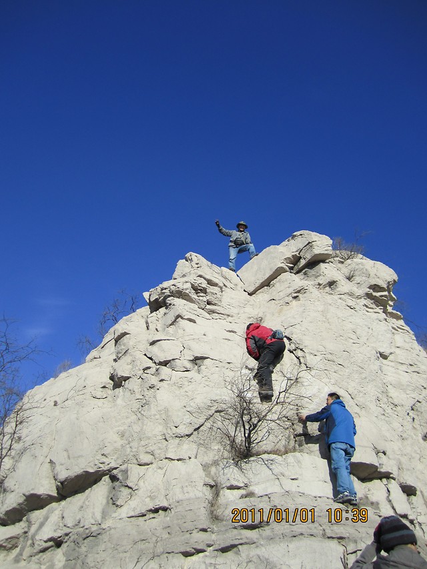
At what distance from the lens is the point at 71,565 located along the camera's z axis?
5934mm

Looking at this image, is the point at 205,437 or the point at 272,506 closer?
the point at 272,506

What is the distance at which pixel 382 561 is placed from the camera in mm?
4172

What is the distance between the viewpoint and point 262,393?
25.0ft

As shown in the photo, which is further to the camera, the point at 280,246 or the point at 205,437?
the point at 280,246

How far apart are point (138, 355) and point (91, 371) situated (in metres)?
1.06

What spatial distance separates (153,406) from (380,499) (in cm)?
351

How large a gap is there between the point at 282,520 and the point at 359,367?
11.5 ft

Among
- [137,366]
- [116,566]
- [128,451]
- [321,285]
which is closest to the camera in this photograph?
[116,566]

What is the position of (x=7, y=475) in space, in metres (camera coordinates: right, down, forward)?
(-3.26, 3.01, 7.55)

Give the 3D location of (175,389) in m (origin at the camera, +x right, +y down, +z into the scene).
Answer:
(-0.62, 1.70, 7.71)

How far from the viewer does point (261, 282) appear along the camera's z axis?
11305 millimetres

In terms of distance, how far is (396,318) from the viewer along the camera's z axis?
1088 cm

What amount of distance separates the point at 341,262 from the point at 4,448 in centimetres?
811

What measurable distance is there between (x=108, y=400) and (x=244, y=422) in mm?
2421

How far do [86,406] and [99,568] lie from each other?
2.69m

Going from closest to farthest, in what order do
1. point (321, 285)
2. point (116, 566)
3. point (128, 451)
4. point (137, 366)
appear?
1. point (116, 566)
2. point (128, 451)
3. point (137, 366)
4. point (321, 285)

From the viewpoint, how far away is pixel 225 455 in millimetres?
6840

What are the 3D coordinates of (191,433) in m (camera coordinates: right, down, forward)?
(-0.33, 2.21, 7.08)

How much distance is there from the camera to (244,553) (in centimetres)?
552

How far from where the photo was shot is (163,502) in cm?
624

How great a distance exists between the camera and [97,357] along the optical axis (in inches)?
384

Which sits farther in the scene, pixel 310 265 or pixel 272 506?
pixel 310 265
